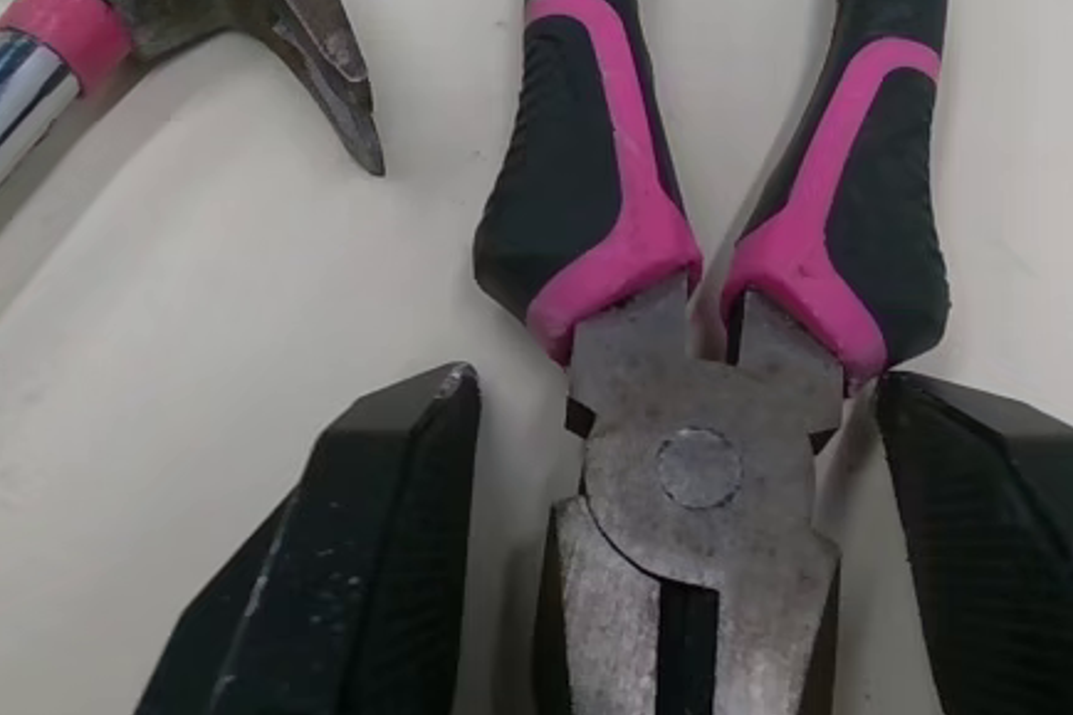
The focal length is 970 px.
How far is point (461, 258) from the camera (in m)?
0.109
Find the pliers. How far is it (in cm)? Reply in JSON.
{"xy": [681, 466], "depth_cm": 8.5}
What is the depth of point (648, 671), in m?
0.077
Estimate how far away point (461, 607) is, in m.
0.094
